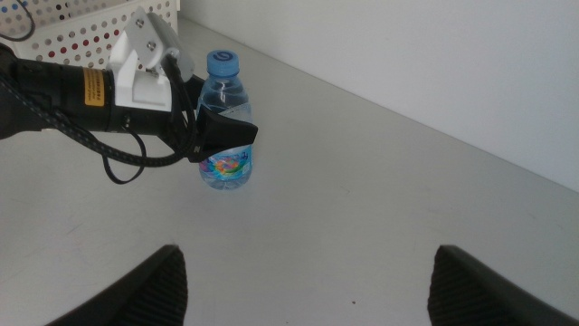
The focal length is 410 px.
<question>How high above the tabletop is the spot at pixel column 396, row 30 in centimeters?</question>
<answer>12.7</answer>
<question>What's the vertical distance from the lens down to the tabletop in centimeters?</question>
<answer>36.0</answer>
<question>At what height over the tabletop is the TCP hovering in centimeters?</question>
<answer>26.0</answer>
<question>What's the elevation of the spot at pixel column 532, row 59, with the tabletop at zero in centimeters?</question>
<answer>14.7</answer>
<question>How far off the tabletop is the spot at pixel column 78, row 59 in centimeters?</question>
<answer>8.9</answer>
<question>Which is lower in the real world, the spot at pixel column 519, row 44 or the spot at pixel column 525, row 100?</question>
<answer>spot at pixel column 525, row 100</answer>
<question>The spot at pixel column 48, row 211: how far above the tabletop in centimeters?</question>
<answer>0.0</answer>
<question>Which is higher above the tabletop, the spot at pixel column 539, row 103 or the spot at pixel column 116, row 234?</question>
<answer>spot at pixel column 539, row 103</answer>
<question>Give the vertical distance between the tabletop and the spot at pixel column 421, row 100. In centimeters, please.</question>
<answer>3.6</answer>
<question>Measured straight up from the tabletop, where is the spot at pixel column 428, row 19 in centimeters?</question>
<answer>15.6</answer>
